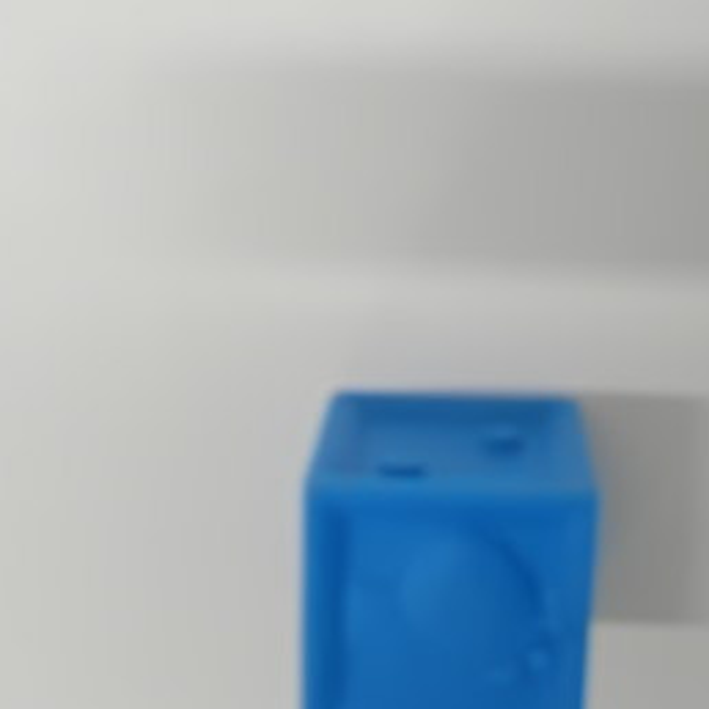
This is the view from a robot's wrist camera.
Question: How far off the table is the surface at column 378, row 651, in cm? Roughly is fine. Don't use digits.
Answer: Five centimetres

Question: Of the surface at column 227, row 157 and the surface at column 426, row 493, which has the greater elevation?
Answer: The surface at column 426, row 493

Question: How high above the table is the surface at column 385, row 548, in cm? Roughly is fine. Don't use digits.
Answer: Five centimetres

